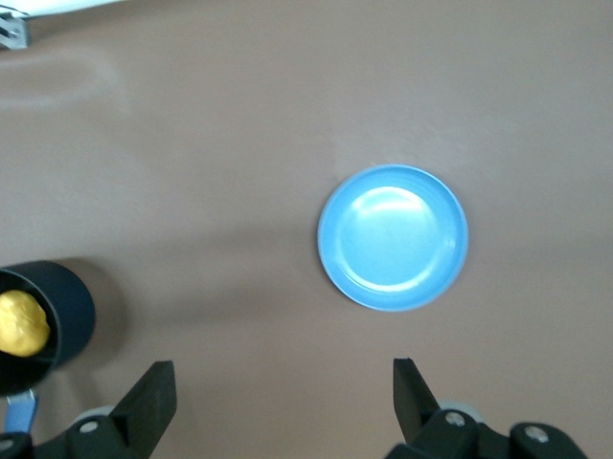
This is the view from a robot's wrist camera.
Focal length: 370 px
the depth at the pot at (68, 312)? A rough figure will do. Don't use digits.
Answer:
Four hundred eighty-three millimetres.
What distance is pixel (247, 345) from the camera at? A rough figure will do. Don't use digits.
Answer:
Five hundred thirty-nine millimetres.
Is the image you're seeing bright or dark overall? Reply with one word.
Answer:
Bright
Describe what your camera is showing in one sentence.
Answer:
A blue plate sits on a plain beige surface, with a dark container holding something yellow at the left edge and black gripper fingers along the bottom.
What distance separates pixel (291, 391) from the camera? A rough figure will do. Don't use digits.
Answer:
Five hundred forty-two millimetres.
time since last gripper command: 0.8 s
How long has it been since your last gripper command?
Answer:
0.8 seconds
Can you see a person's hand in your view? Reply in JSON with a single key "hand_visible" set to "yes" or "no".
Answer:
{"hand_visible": "no"}
